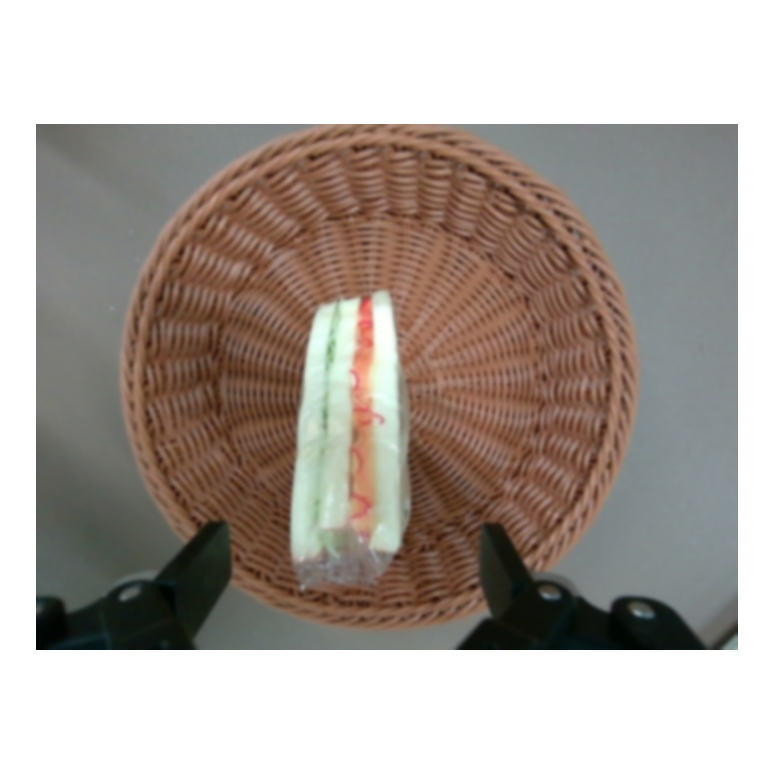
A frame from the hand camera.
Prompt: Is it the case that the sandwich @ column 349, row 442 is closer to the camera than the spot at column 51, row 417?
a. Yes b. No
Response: a

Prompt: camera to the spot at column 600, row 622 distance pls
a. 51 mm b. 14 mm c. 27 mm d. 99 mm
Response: d

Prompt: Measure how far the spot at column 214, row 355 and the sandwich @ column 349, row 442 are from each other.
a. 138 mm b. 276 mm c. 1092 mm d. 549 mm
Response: a

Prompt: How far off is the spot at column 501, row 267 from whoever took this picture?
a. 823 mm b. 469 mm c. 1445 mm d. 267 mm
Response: d

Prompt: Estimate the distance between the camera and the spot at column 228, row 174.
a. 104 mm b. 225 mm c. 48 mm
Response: b

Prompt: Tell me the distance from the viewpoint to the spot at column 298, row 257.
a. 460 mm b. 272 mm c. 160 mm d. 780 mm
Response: b

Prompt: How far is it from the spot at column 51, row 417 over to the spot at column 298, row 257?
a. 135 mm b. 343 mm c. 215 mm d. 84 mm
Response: c

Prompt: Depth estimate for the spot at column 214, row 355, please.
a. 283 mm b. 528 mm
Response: a

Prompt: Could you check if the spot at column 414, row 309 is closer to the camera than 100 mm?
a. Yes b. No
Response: b

